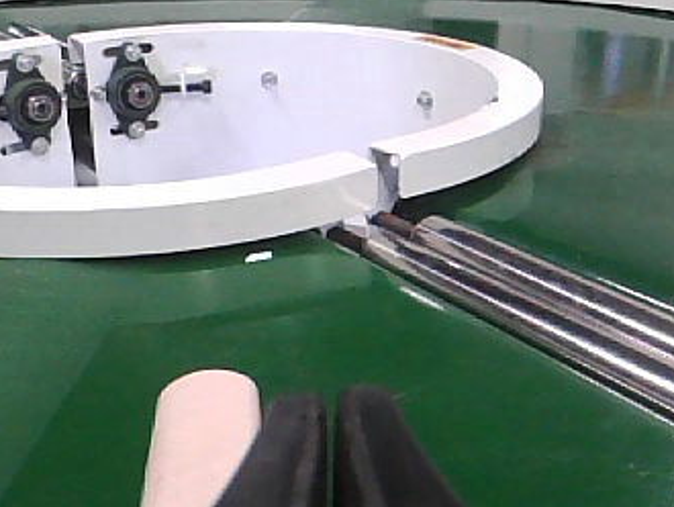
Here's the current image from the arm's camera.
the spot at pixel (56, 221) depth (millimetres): 604
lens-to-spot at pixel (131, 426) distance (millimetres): 458
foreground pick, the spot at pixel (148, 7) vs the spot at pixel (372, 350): spot at pixel (372, 350)
